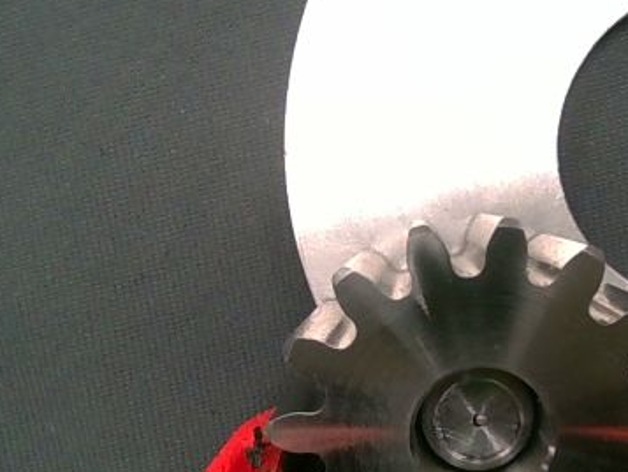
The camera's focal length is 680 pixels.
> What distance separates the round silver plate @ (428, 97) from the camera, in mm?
103 mm
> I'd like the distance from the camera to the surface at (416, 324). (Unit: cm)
7.5 cm
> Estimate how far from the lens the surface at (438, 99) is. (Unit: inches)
4.0 in
